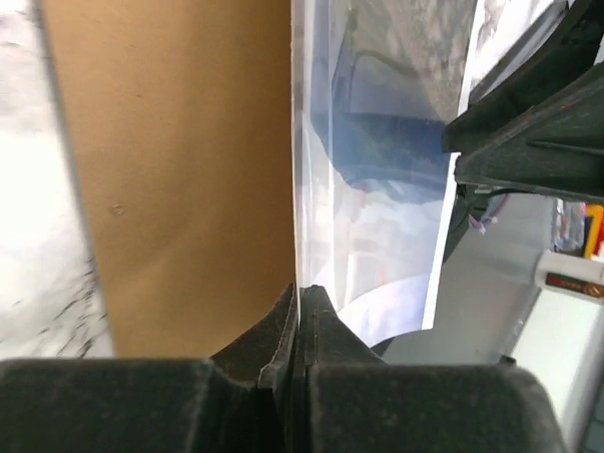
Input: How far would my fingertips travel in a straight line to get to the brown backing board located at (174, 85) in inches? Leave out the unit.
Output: 4.2
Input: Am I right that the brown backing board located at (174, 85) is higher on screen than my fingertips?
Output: yes
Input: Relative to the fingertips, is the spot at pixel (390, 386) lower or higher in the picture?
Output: lower
